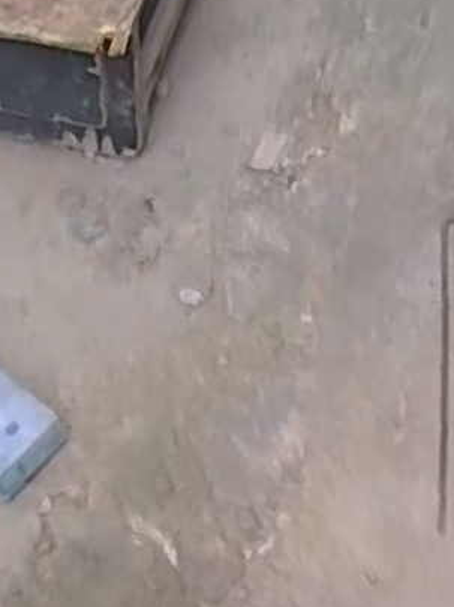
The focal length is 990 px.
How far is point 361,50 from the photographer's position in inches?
39.76

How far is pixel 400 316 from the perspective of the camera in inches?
32.59

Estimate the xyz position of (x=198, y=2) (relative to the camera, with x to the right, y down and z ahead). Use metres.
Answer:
(-0.031, -0.327, 1.090)

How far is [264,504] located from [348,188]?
31.4 centimetres

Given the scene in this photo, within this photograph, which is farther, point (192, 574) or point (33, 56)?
point (33, 56)

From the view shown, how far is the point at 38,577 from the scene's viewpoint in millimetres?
793

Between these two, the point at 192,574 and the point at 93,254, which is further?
the point at 93,254

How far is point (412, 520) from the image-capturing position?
72.7 centimetres

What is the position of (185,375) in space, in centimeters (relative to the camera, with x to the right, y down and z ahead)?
(-3.6, 6.1, 84.2)

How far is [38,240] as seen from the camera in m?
0.956

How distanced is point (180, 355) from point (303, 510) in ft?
0.592

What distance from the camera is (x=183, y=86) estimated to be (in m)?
1.034

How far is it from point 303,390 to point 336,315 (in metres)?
0.078

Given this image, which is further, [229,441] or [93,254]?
[93,254]

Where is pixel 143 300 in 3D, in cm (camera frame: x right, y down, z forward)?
(-7.6, -0.2, 89.7)

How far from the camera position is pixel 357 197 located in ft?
2.980

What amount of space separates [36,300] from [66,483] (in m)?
0.187

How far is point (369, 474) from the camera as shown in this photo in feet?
2.476

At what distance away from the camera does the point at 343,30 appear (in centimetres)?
103.3

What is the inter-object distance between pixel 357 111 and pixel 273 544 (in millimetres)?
440

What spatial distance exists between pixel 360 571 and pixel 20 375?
34.9 centimetres
